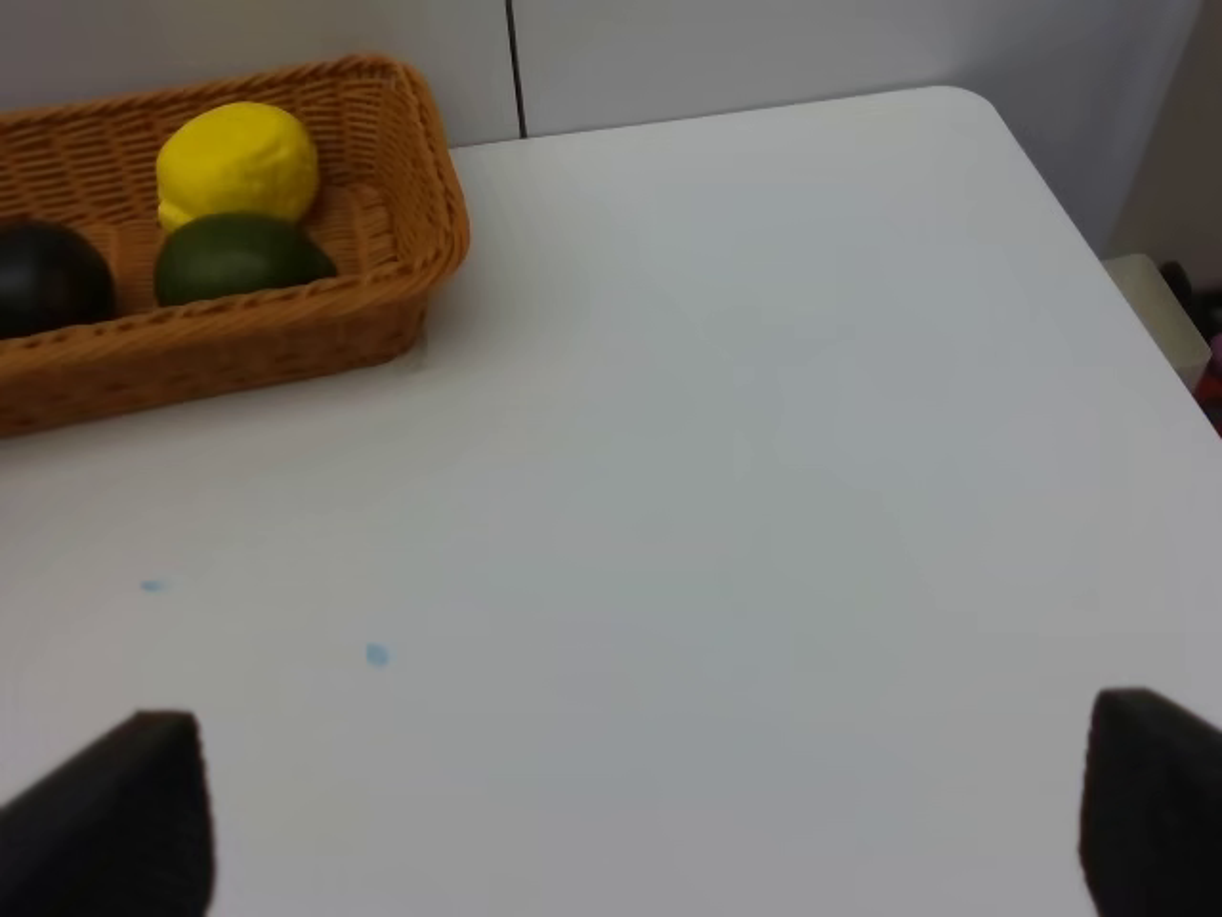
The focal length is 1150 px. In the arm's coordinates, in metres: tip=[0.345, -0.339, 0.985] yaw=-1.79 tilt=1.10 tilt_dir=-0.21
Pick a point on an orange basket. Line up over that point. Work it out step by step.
Orange basket: at (289, 335)
Spot straight below the gripper: below the picture
Offset right in the picture ≈ -0.142 m
Offset up in the picture ≈ 0.304 m
Picture right, in the arm's axes = (cos(yaw), sin(yaw)) = (cos(-1.79), sin(-1.79)) = (-0.217, -0.976)
Picture up, in the arm's axes = (-sin(yaw), cos(yaw)) = (0.976, -0.217)
Move = offset right × picture right + offset up × picture up = -0.142 × (-0.217, -0.976) + 0.304 × (0.976, -0.217) = (0.328, 0.073) m
Target = tip + move = (0.345, -0.339) + (0.328, 0.073) = (0.673, -0.266) m
Length of the move = √(0.328² + 0.073²) = 0.336 m
Already lined up (within 0.02 m)? 0.336 ≥ 0.02, so no
